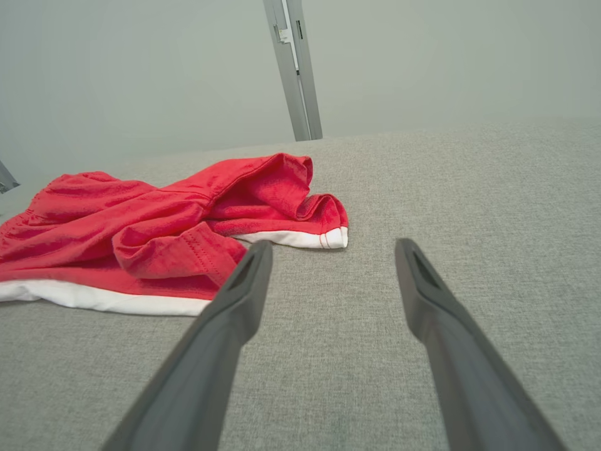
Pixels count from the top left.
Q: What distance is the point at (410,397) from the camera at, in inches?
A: 6.2 in.
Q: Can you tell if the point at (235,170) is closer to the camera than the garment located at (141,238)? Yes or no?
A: No.
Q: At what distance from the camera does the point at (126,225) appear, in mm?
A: 252 mm.
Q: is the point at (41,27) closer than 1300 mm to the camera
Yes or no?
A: Yes.
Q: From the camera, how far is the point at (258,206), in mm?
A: 284 mm.
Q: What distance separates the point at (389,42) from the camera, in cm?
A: 64.0 cm.
